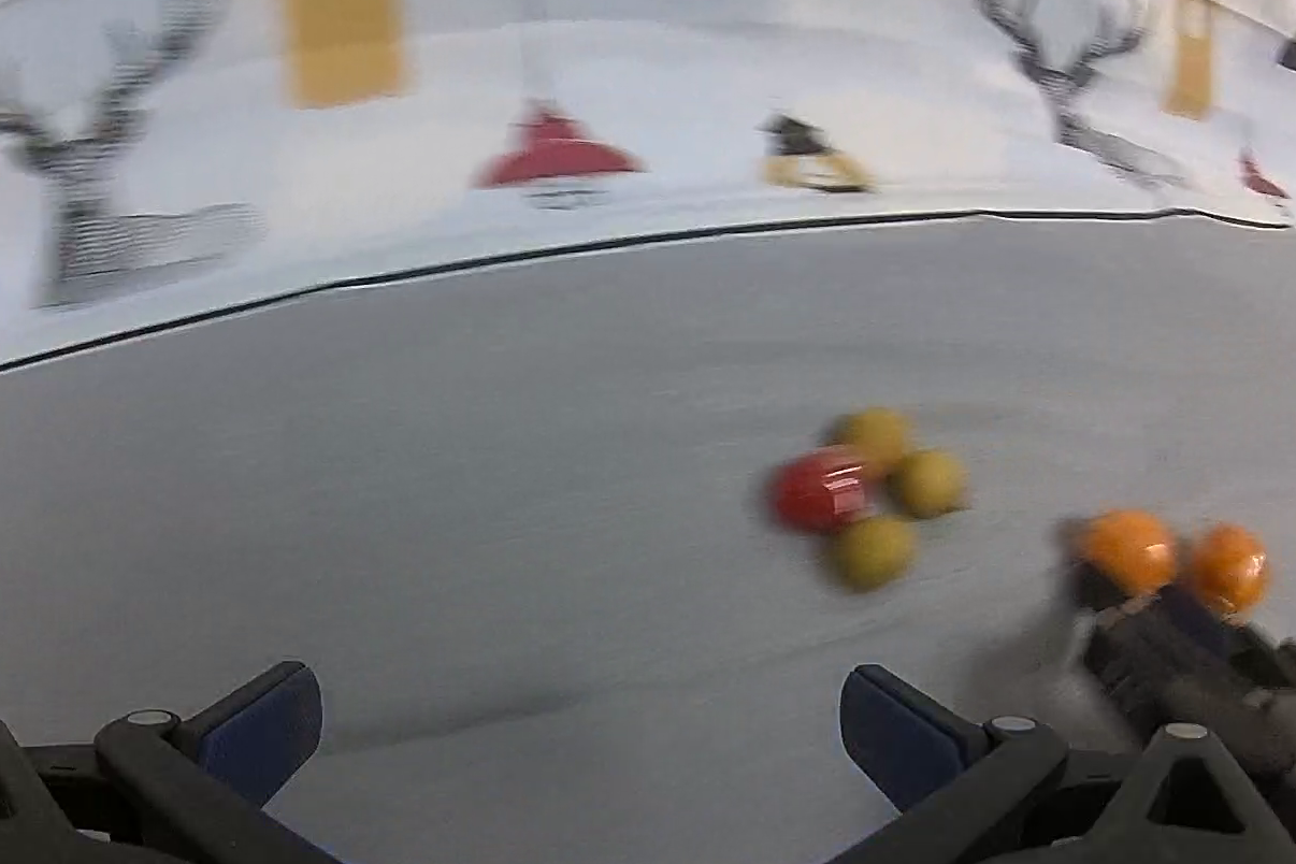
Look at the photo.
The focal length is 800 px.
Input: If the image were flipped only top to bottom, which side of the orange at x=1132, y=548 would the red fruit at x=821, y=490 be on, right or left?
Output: left
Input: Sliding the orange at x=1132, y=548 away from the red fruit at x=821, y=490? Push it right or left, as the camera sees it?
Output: right
